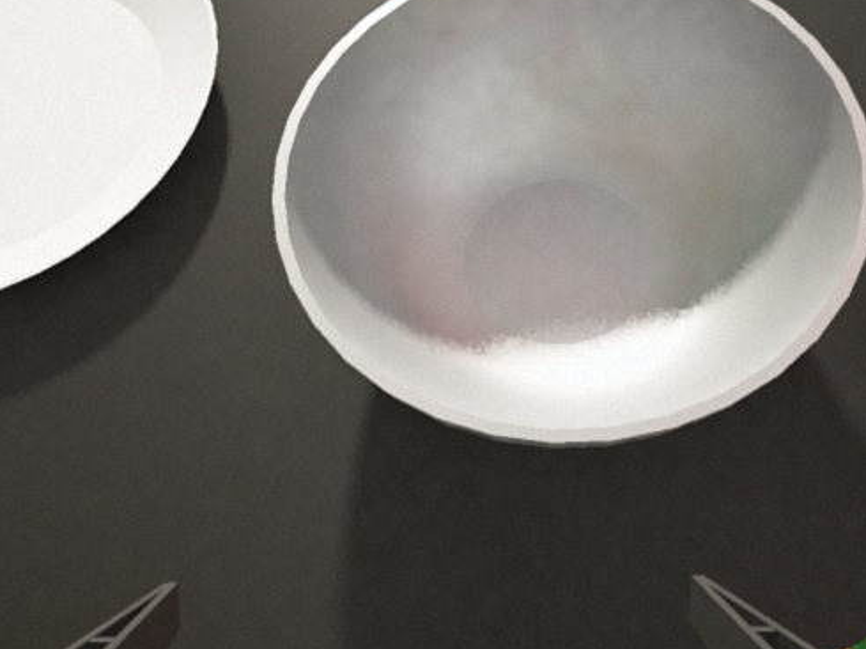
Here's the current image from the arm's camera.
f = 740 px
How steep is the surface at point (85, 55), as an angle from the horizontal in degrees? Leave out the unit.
0
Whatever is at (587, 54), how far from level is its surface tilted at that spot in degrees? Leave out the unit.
57
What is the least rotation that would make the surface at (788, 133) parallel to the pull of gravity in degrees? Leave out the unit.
23
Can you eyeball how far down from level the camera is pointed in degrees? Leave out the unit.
63
